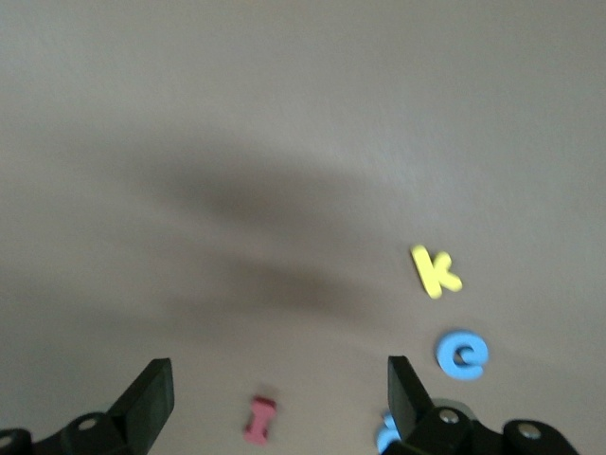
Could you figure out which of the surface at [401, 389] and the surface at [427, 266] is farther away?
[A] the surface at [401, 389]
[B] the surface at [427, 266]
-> [B] the surface at [427, 266]
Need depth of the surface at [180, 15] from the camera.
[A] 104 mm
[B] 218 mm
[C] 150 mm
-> [B] 218 mm
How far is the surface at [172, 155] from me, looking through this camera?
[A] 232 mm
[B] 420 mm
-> [A] 232 mm
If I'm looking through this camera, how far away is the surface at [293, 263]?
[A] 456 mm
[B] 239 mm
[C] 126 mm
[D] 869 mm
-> [B] 239 mm
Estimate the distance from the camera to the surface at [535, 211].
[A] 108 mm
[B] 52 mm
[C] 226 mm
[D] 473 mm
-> [C] 226 mm
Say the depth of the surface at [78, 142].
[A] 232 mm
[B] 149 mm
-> [A] 232 mm
